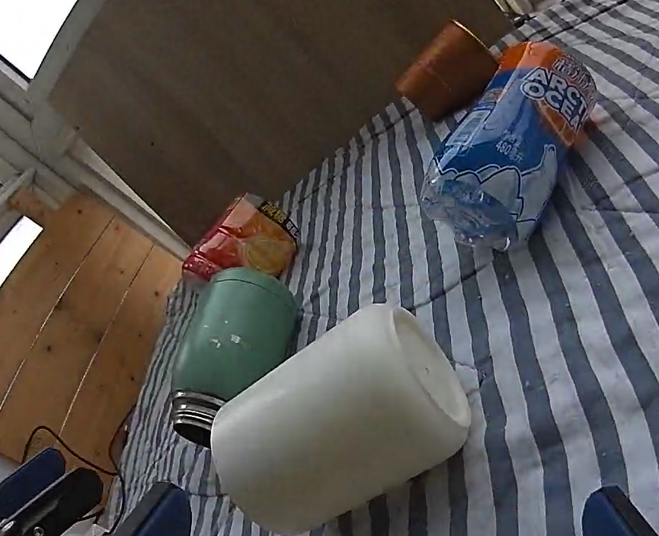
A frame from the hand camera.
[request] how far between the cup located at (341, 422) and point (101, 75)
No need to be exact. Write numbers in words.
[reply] Sixty-five centimetres.
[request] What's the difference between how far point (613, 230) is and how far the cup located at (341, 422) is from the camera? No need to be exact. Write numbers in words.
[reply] Three centimetres.
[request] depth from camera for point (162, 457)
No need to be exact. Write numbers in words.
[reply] Forty-one centimetres.
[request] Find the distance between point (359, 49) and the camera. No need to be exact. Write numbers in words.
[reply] Fifty-two centimetres.
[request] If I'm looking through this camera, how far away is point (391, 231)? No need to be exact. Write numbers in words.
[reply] Thirty-five centimetres.
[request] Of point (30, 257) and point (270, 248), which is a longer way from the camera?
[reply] Point (30, 257).
